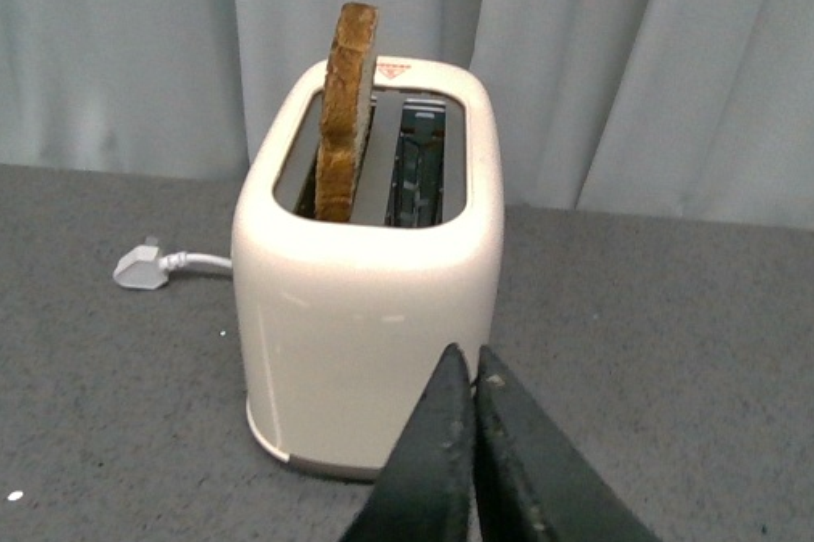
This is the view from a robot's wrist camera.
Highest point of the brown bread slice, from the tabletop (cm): 23
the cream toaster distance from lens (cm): 28
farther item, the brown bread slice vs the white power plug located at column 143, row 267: white power plug
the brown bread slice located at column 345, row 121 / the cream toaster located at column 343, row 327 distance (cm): 9
